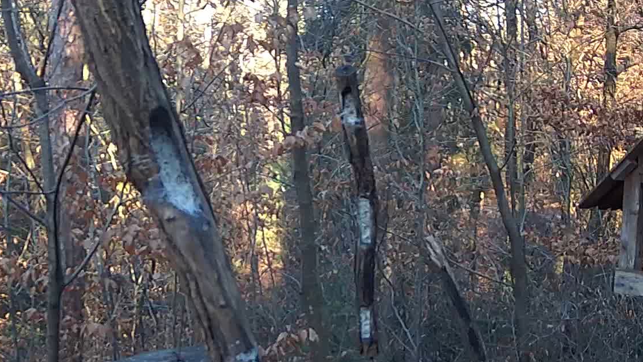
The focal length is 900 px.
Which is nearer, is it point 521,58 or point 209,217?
point 209,217

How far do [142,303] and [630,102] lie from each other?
4.87 metres

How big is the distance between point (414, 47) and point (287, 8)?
7.63 ft

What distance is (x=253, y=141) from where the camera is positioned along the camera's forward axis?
27.4 feet

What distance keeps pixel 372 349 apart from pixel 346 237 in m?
5.08

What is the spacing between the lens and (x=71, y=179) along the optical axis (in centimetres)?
606

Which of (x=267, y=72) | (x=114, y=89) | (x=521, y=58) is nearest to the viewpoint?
(x=114, y=89)

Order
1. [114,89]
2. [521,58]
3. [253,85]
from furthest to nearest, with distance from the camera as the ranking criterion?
[521,58], [253,85], [114,89]

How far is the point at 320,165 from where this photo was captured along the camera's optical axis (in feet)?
35.3

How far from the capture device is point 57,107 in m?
4.15

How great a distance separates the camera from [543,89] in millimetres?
8347

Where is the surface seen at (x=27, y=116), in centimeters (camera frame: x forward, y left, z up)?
(776, 260, 57)

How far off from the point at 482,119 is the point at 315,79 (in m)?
1.80

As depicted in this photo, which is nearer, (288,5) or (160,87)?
(160,87)

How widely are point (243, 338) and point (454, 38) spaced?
5.56 metres

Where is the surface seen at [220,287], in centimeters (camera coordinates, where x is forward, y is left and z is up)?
(344, 39, -41)

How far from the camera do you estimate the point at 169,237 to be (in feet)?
11.3

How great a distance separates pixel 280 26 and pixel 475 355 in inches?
109

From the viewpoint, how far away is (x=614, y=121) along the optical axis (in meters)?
8.40

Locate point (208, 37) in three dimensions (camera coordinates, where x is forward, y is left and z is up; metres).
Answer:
(8.06, 1.02, 1.30)

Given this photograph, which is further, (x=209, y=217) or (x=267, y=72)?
(x=267, y=72)

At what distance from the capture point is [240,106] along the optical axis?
29.0 ft

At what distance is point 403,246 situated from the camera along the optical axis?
908 cm
